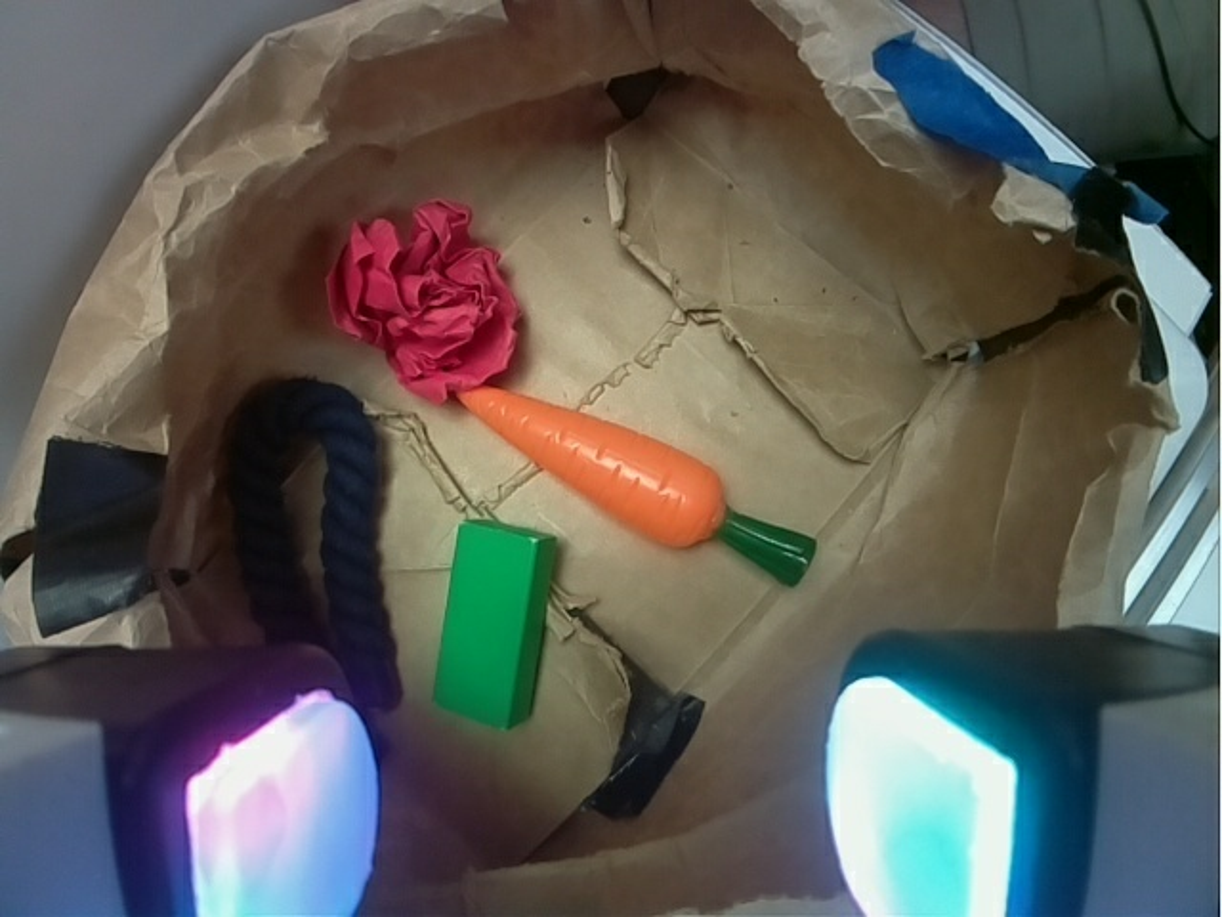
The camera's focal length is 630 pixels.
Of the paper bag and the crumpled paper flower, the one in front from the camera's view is the crumpled paper flower.
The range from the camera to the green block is 19.6 cm.
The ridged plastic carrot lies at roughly 20.0 cm from the camera.
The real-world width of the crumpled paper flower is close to 5.4 cm.
